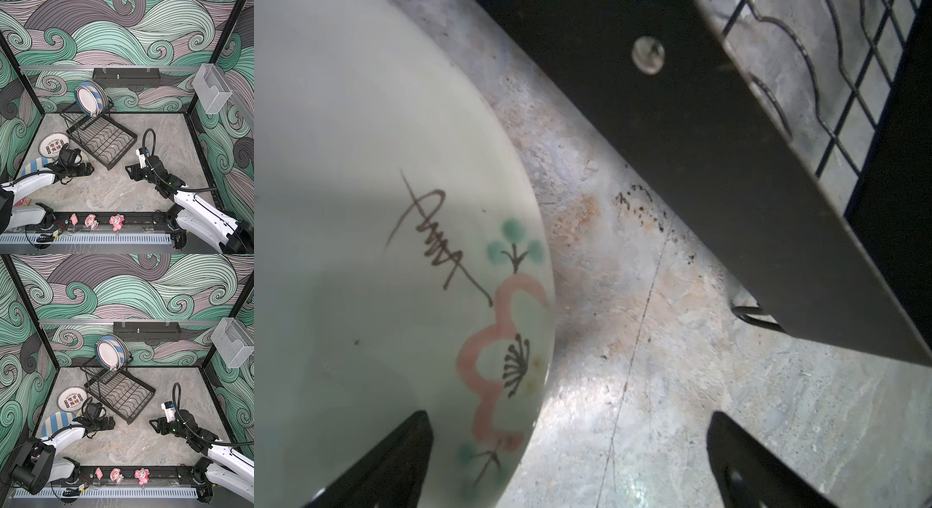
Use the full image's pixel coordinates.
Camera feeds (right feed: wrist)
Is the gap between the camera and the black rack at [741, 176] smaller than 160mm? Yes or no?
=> Yes
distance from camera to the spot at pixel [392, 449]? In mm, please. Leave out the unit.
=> 70
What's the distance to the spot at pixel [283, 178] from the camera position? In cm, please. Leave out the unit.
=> 8.0
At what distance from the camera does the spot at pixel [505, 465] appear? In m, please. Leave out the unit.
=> 0.092
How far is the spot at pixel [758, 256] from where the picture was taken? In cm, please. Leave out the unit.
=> 11.4
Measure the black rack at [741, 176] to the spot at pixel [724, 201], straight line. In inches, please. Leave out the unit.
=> 0.5
